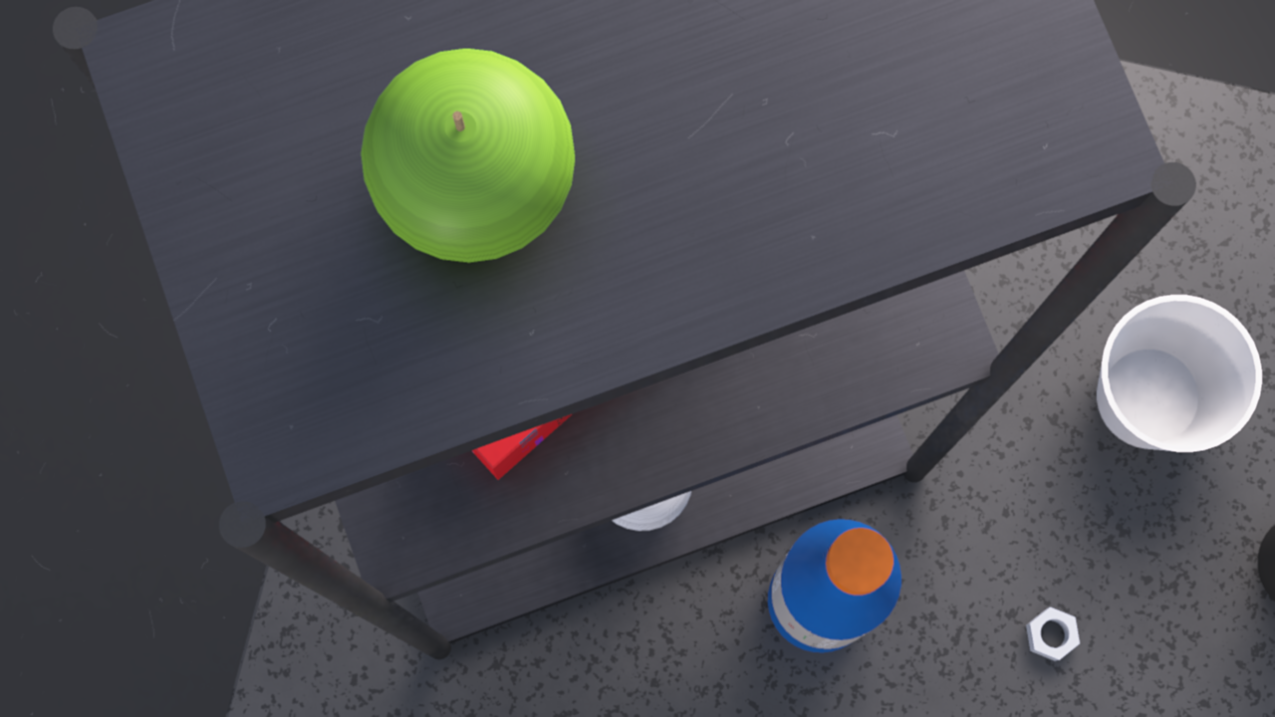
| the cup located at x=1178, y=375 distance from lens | 1.23 m |
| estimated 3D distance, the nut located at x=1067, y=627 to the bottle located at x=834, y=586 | 0.25 m |
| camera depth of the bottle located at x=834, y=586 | 1.01 m |
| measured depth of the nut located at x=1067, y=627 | 1.20 m |
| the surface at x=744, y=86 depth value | 0.64 m |
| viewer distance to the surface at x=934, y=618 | 1.21 m |
